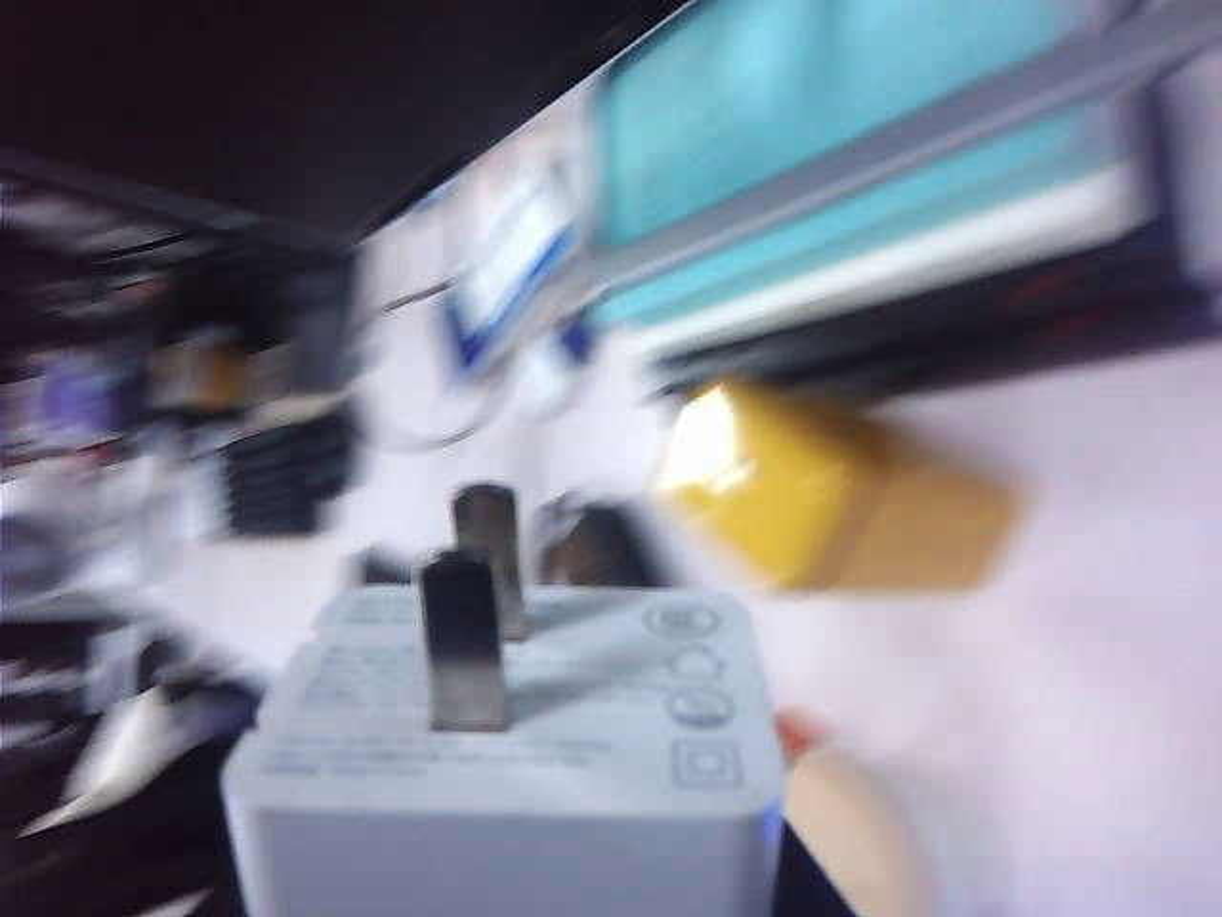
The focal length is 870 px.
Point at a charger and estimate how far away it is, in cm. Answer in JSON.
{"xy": [518, 767], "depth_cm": 7.4}
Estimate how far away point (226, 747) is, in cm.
194.0
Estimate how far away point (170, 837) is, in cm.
178.9
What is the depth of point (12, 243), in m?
1.11
